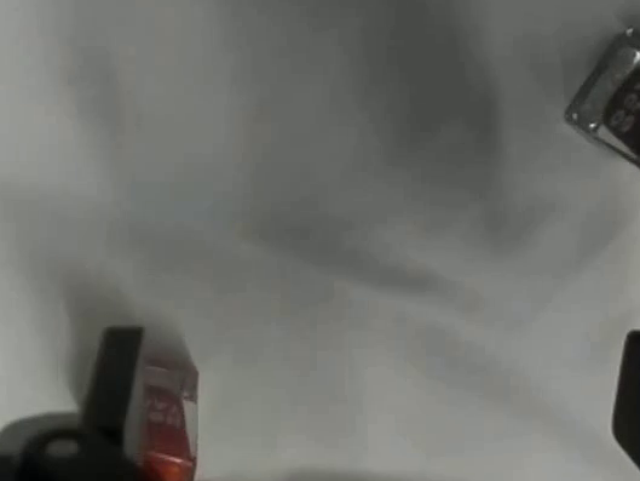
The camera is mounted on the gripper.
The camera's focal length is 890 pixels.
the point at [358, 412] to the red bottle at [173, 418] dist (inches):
2.2
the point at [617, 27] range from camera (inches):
8.8
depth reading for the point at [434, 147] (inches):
9.0
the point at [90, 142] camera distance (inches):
8.6
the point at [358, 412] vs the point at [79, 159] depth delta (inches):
1.4
